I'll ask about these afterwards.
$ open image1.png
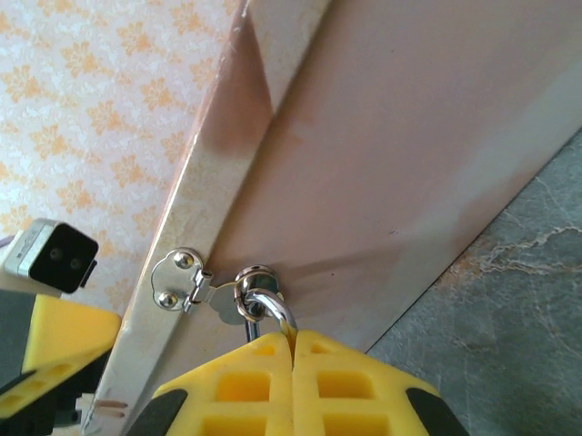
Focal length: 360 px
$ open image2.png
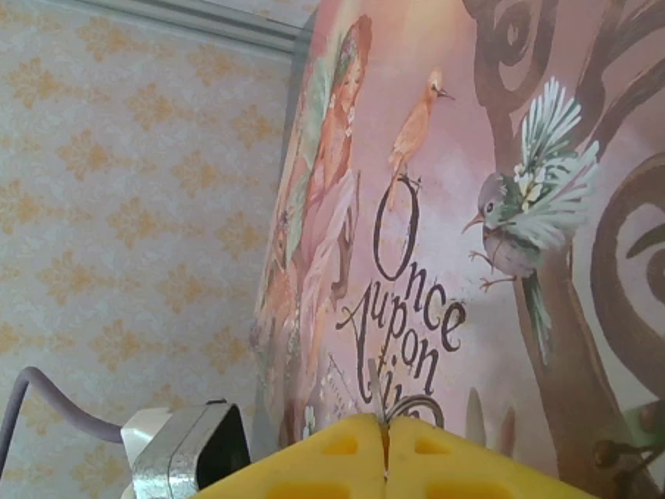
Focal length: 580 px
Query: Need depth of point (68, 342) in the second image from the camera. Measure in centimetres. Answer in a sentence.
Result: The z-distance from the camera to point (68, 342) in the second image is 67.9 cm.
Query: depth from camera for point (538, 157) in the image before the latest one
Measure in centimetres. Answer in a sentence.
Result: From where the picture was taken, point (538, 157) in the image before the latest one is about 9.2 cm away.
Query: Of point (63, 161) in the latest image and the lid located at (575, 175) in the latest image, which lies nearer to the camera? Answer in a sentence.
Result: Between point (63, 161) in the latest image and the lid located at (575, 175) in the latest image, the one that comes first in depth is the lid located at (575, 175) in the latest image.
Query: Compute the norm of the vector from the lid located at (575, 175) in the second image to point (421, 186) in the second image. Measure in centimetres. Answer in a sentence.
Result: The 3D distance between the lid located at (575, 175) in the second image and point (421, 186) in the second image comes to 5.3 cm.
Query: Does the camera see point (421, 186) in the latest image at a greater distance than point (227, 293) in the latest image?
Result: no
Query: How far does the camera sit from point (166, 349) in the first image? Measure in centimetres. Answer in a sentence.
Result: The estimated depth of point (166, 349) in the first image from the camera is 11.8 cm.
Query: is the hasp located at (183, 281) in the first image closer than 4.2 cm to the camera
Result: no
